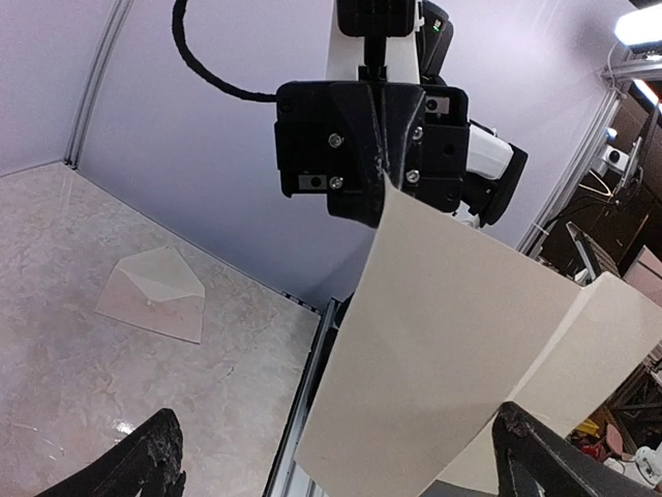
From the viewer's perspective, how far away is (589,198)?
60.0cm

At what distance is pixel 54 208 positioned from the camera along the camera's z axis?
1.772ft

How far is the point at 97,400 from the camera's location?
324 mm

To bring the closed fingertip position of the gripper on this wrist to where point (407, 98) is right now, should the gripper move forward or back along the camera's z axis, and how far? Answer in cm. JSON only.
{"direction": "forward", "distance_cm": 5.8}

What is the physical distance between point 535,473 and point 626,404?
12.599 ft

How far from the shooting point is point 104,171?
29.71 inches

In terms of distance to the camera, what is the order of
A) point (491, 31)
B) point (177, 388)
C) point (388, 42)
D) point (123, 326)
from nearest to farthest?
point (388, 42) < point (177, 388) < point (123, 326) < point (491, 31)

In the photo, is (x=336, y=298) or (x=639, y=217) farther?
(x=639, y=217)

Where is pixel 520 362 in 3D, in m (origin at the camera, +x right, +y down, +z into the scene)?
(0.050, 0.030, 0.084)

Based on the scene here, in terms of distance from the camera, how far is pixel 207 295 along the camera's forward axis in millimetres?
588

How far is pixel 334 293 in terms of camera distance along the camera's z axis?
77.7 cm

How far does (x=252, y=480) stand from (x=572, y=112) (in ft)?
2.65

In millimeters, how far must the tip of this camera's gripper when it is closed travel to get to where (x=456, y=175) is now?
143

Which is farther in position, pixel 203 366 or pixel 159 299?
pixel 159 299

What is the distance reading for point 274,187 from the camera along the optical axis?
0.72 meters

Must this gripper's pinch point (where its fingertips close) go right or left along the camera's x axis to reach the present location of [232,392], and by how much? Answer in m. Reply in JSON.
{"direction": "left", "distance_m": 0.132}

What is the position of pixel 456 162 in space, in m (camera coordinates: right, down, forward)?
(0.066, -0.046, 0.182)

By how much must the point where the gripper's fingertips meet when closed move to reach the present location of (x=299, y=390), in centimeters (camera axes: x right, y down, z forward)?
(-4.9, 15.7, 41.5)

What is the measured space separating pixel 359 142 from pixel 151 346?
0.42 m

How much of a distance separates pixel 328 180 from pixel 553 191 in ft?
2.11

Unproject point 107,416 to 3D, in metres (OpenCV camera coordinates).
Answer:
(-0.243, 0.181, 0.314)

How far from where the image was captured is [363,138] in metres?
0.15

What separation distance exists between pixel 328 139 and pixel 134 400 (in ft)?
1.20

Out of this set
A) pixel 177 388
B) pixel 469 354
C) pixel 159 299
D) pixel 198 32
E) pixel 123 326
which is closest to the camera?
pixel 469 354

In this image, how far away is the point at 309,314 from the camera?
69.5 cm

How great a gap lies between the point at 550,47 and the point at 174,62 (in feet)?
2.50

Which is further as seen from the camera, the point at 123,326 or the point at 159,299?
the point at 159,299
